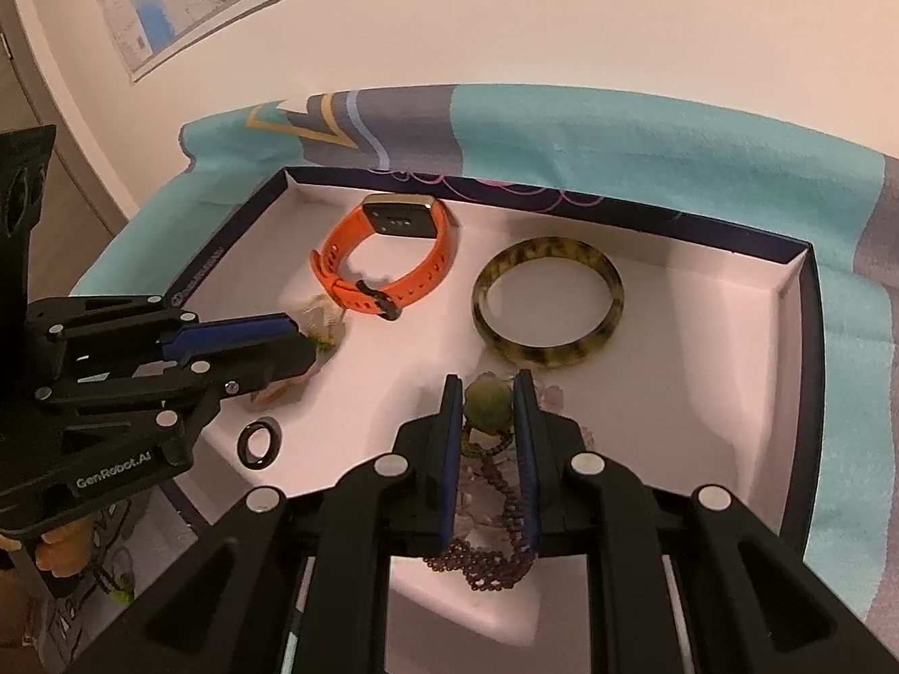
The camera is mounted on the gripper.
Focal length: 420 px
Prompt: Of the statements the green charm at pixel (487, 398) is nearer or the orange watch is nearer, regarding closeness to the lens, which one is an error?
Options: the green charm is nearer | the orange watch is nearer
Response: the orange watch is nearer

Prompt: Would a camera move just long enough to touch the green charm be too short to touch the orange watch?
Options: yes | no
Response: yes

